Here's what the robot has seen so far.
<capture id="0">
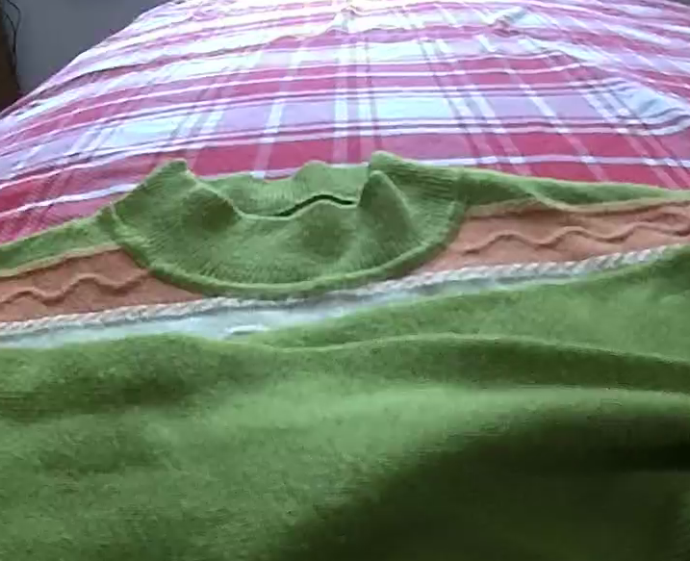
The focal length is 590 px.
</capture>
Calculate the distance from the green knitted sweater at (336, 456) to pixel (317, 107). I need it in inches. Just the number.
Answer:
11.2
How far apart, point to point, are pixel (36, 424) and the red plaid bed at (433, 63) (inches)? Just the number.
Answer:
15.8
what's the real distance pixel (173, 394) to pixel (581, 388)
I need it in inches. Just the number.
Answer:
4.0
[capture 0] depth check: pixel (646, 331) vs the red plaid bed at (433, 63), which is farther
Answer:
red plaid bed at (433, 63)
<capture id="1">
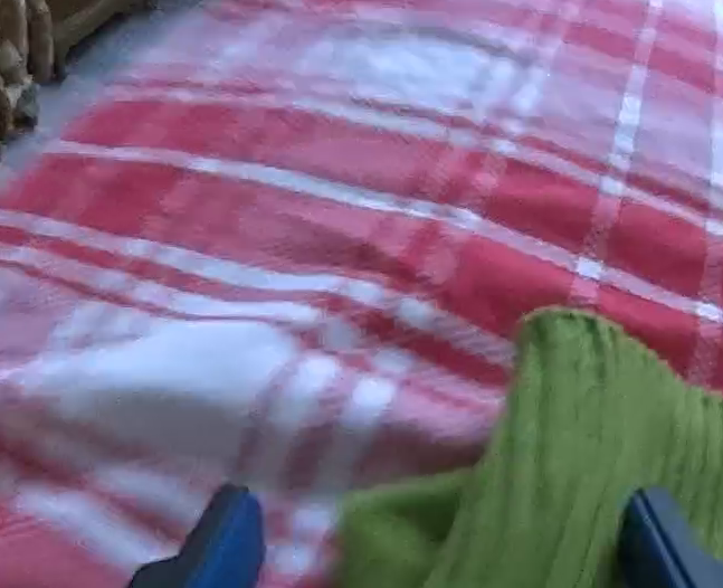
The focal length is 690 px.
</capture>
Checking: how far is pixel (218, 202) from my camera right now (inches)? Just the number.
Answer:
8.1
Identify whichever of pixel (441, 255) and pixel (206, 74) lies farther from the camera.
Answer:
pixel (206, 74)
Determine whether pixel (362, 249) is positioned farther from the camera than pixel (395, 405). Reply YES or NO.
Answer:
YES
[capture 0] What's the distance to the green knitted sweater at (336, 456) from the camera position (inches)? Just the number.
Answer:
4.7
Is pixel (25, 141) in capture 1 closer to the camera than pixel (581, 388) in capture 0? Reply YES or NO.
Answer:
NO
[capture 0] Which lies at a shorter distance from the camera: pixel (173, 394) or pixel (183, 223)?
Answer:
pixel (173, 394)
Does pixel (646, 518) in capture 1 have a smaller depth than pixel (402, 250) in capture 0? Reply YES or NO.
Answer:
YES
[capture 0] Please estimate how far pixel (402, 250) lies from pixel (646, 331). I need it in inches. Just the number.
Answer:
3.6
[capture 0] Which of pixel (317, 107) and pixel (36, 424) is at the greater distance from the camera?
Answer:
pixel (317, 107)
